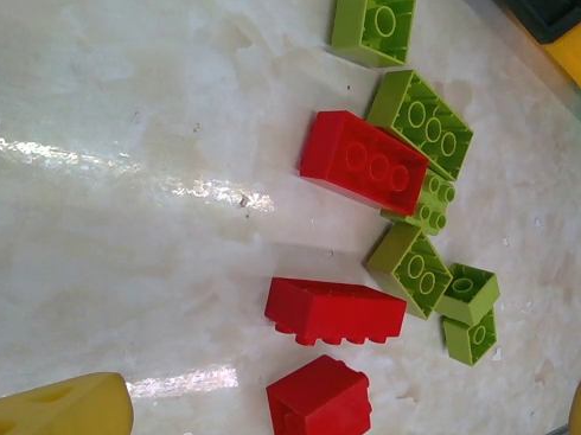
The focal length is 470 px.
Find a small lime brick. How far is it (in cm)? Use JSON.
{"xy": [406, 264], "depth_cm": 25.1}
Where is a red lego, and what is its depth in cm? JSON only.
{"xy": [319, 403], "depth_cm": 21.3}
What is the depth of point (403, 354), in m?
0.298
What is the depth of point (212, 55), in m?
0.181
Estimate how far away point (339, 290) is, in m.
0.220
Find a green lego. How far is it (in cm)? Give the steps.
Pixel: (374, 10)
Endpoints: (336, 13), (411, 25)
Size in pixels = √((411 − 336)² + (25 − 13)²) = 76 px
Real size ≈ 3.6 cm
Distance = focal length × real size ÷ size in pixels = 470 × 3.6 ÷ 76 = 22.3 cm
